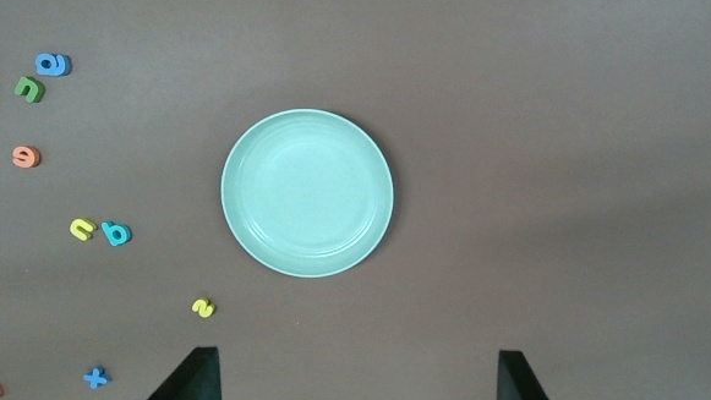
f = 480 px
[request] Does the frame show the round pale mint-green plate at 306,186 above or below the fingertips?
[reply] above
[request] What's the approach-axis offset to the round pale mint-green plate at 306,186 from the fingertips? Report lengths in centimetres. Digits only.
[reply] 40.6
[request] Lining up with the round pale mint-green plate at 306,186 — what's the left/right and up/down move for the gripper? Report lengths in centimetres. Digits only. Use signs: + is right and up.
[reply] -9.0, +1.6
